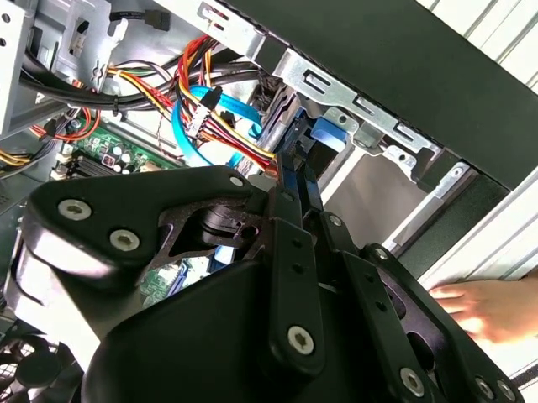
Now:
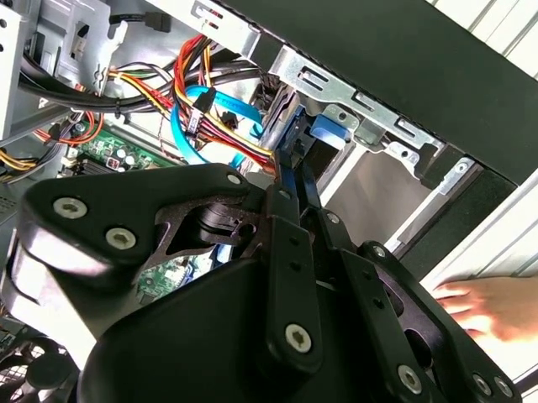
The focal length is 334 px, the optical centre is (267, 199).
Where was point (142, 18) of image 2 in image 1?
[142, 16]
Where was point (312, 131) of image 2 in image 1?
[313, 133]
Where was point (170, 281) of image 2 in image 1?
[163, 280]
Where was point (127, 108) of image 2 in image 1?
[125, 106]
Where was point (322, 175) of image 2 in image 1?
[321, 176]
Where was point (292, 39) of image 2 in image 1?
[296, 42]
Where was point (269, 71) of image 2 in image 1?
[272, 73]
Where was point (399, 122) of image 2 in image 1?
[398, 127]
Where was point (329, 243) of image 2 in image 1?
[332, 245]
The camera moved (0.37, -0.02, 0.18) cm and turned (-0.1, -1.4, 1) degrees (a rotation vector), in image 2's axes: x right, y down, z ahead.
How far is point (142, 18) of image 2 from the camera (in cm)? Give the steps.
In image 1: (142, 16)
Lens distortion: small
With the camera's turn undone = (142, 16) rotated by (0.1, 1.4, -1) degrees = (148, 19)
Shift in x = 148 - 142 = 6 px, too small to triangulate
Depth by eye ~ 26.7 cm
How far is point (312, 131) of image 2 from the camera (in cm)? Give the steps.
In image 1: (313, 133)
Lens distortion: small
With the camera's turn undone = (313, 133) rotated by (0.1, 1.4, -1) degrees = (320, 131)
Shift in x = 320 - 312 = 8 px, too small to triangulate
Depth by eye ~ 15.1 cm
